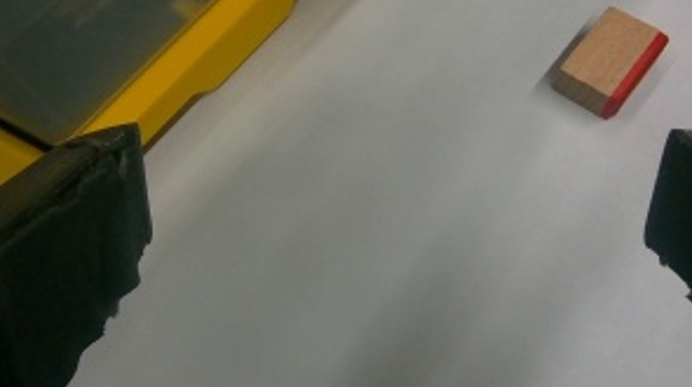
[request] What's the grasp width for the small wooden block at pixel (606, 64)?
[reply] 2.4cm.
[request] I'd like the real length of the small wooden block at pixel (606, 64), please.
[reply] 3.8cm.
